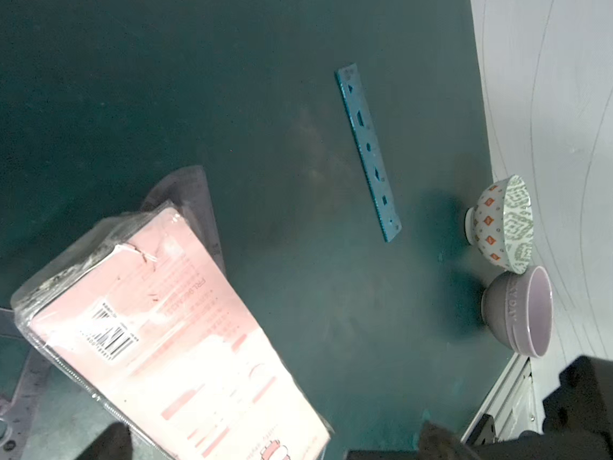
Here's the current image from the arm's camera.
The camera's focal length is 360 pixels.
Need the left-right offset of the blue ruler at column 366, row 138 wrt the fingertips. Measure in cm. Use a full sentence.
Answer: To be in line with the blue ruler at column 366, row 138, the fingertips should slide 8.2 cm to the right.
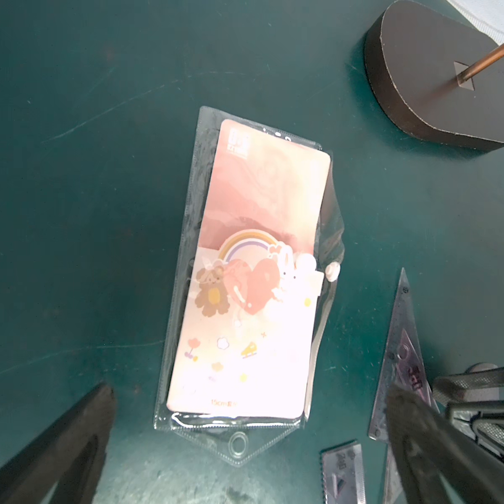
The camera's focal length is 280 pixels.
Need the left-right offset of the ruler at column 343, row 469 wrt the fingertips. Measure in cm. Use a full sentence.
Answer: To be in line with the ruler at column 343, row 469, the fingertips should slide 5.7 cm to the right.
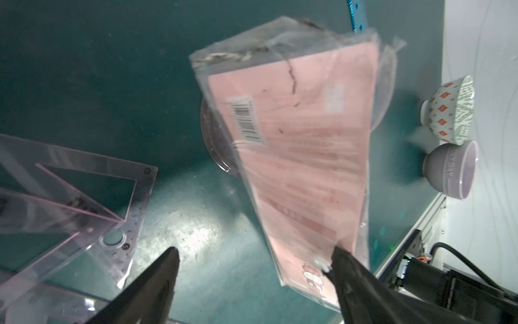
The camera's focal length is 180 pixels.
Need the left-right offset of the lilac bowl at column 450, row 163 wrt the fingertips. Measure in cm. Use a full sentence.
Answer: To be in line with the lilac bowl at column 450, row 163, the fingertips should slide 37.0 cm to the right.
